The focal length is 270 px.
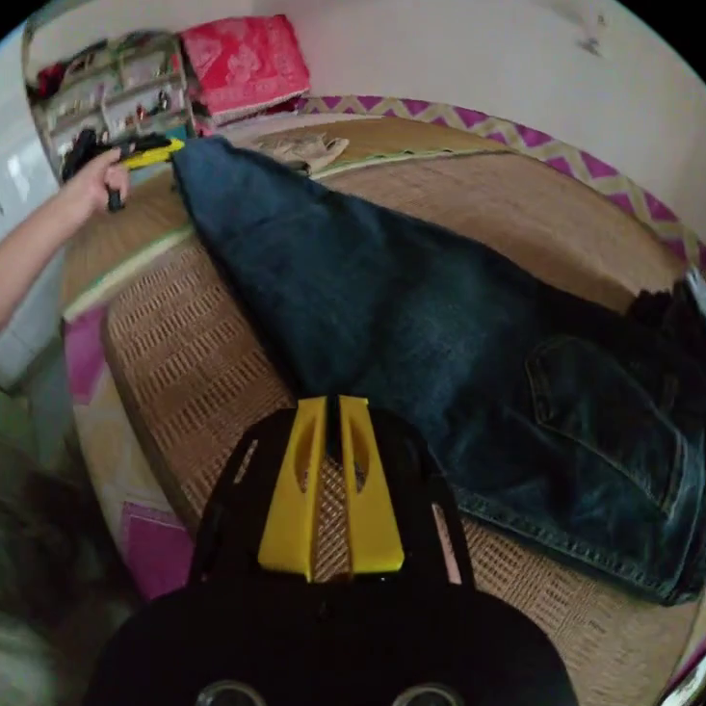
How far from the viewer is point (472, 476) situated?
0.178m

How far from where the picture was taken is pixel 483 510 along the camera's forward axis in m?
0.165

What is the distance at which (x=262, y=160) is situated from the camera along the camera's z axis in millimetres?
498

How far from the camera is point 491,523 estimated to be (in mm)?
161

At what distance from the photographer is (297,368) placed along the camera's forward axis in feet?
0.758
